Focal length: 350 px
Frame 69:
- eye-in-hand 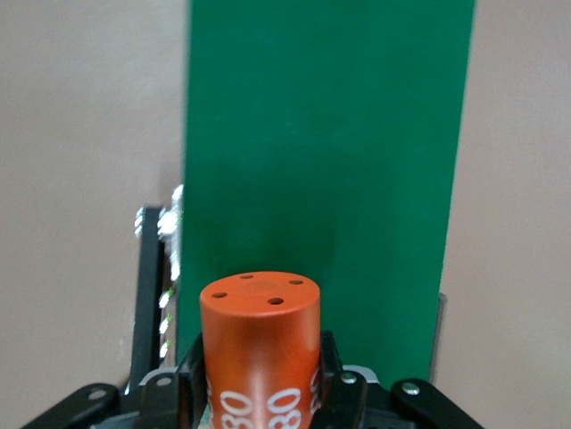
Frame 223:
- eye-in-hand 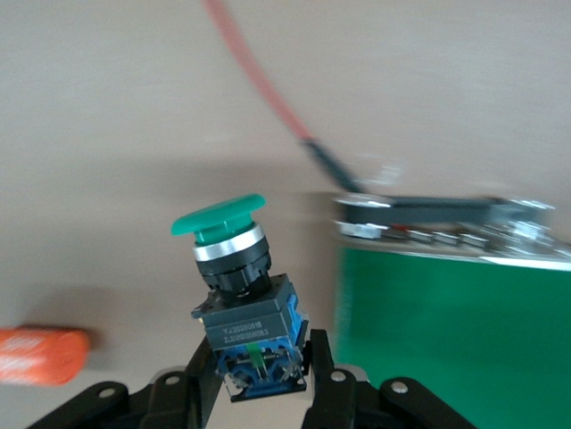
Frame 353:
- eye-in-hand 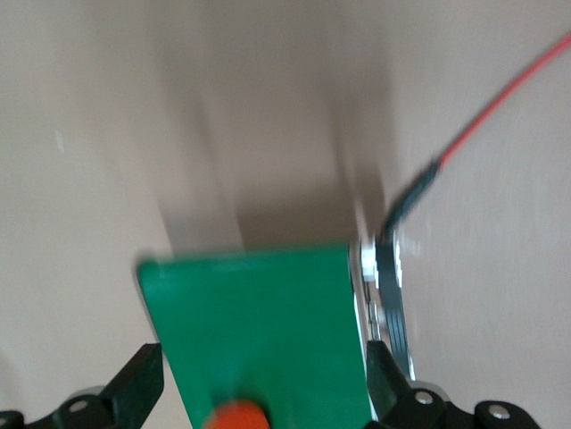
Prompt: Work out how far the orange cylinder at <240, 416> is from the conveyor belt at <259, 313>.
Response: 3.3 inches

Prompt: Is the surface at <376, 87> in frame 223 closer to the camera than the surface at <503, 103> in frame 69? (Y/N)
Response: Y

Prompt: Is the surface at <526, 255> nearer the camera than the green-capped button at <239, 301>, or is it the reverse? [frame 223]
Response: the green-capped button at <239, 301>

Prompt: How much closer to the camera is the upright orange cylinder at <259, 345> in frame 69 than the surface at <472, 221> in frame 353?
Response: 4.7 inches

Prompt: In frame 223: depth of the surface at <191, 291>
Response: 11.8 inches

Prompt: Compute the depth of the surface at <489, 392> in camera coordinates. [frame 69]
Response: 12.0 inches

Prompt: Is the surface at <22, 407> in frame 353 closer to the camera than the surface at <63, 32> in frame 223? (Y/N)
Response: N

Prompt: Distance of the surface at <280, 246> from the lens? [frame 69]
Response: 7.2 inches

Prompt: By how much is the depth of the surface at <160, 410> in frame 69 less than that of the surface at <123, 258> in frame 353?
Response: 9.5 inches

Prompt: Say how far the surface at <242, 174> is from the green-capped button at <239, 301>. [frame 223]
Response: 5.9 inches

